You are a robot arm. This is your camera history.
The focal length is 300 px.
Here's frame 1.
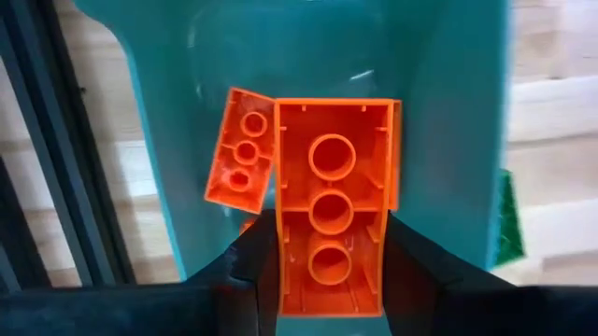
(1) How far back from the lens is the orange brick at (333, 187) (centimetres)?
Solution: Close to 8.5 cm.
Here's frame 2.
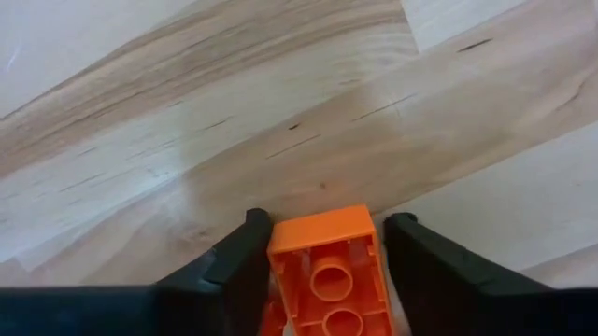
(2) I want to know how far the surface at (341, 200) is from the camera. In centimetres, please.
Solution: 10.5 cm.
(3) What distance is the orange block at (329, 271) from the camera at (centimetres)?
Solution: About 9.4 cm from the camera.
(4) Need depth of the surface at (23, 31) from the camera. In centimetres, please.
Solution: Roughly 9.4 cm from the viewpoint.
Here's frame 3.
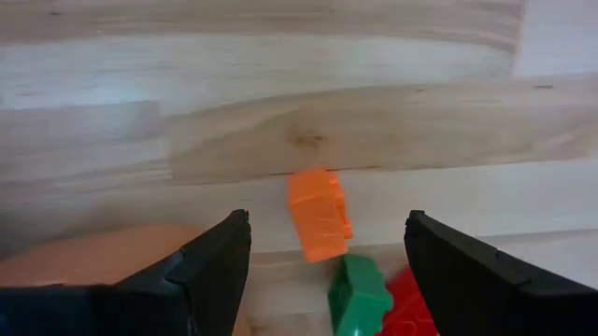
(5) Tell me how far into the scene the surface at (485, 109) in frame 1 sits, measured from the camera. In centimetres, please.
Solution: Roughly 11.8 cm from the viewpoint.
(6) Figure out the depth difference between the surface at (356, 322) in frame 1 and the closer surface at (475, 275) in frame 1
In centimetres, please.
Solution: About 16.1 cm.
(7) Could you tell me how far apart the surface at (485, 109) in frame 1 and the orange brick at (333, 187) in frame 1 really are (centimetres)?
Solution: My estimate is 7.7 cm.
